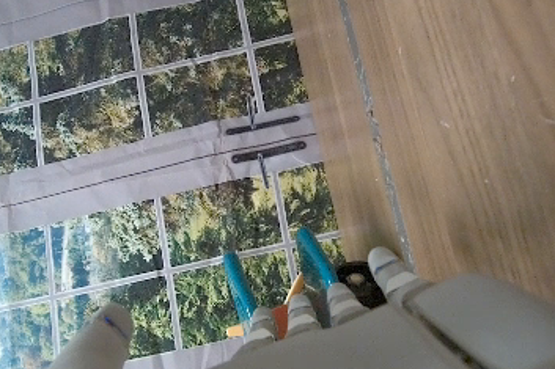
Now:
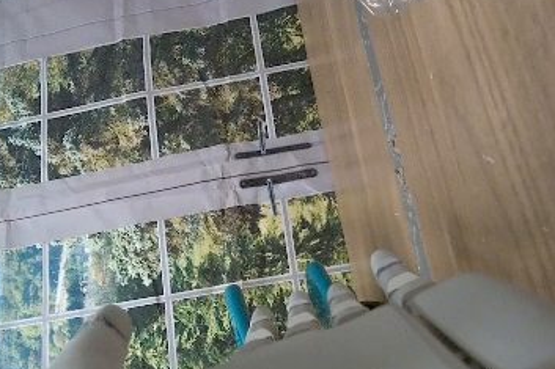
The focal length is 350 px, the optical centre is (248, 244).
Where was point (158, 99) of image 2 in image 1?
[147, 79]
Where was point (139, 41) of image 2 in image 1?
[125, 20]
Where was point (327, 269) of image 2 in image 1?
[319, 238]
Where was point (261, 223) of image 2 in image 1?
[254, 196]
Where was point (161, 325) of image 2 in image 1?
[163, 297]
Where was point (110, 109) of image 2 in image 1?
[101, 90]
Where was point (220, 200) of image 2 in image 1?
[214, 175]
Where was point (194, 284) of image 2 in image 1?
[192, 258]
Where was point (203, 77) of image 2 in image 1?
[191, 55]
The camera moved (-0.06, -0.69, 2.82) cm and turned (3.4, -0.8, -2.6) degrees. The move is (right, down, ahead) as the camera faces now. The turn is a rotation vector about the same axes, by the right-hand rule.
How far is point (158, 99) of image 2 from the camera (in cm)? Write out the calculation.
Match in image 1: (147, 79)
Lens distortion: small, but non-square pixels can throw off triangulation
Depth: about 61.0 cm
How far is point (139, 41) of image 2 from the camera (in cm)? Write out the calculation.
Match in image 1: (125, 20)
Lens distortion: small, but non-square pixels can throw off triangulation
Depth: about 64.2 cm
